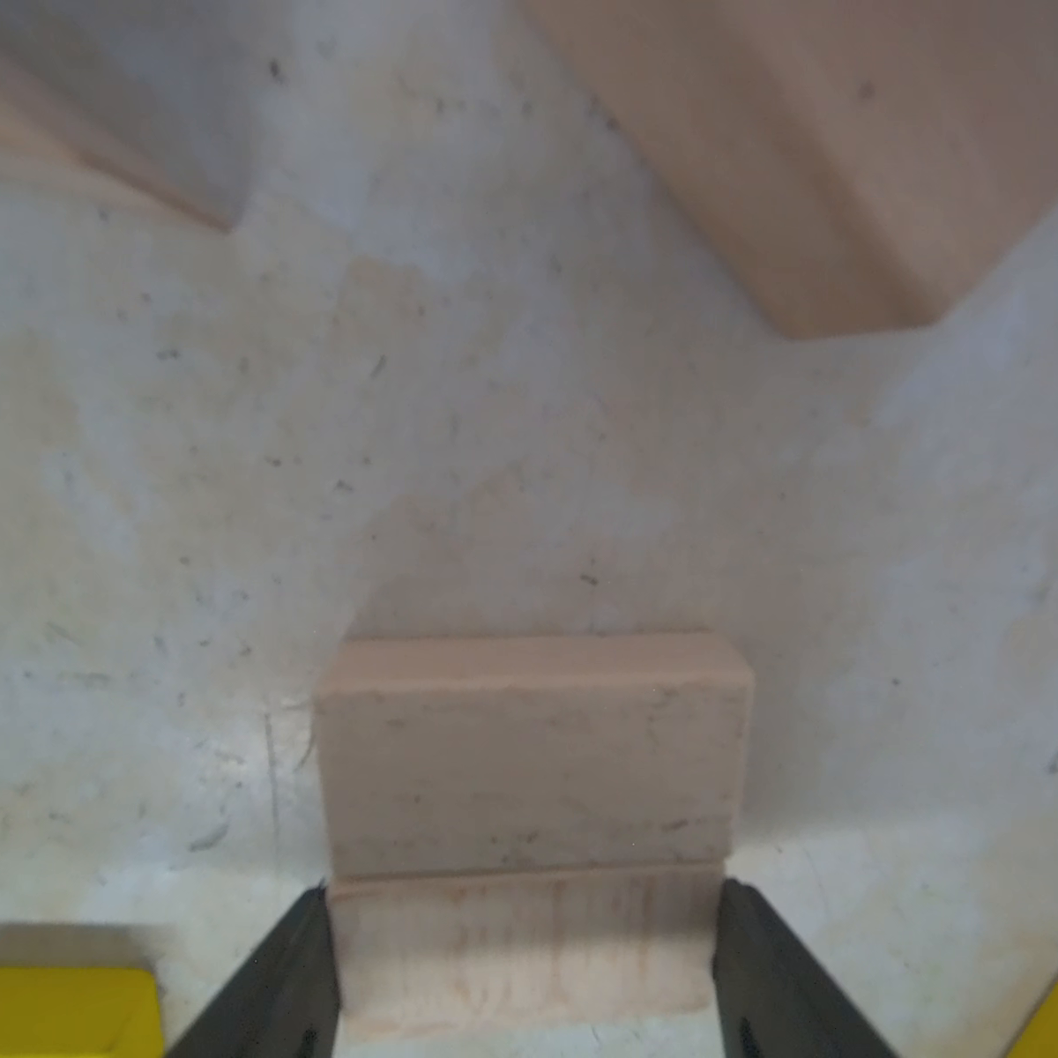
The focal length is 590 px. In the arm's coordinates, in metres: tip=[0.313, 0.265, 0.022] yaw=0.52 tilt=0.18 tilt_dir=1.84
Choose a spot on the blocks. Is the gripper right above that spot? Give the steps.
Blocks: pixel (526, 760)
Going straight down, the gripper lands at: (538, 884)
Gap right in the picture ≈ -0.002 m
Gap up in the picture ≈ 0.025 m
Picture right, in the arm's axes = (cos(yaw), sin(yaw)) = (cos(0.52), sin(0.52)) = (0.868, 0.497)
Picture up, in the arm's axes = (-sin(yaw), cos(yaw)) = (-0.497, 0.868)
Move = gap right × picture right + gap up × picture up = -0.002 × (0.868, 0.497) + 0.025 × (-0.497, 0.868) = (-0.014, 0.021) m
Target = tip + move = (0.313, 0.265) + (-0.014, 0.021) = (0.299, 0.286) m
Length of the move = √((-0.014)² + 0.021²) = 0.025 m
Lined up (within 0.02 m)? 0.025 ≥ 0.02, so no
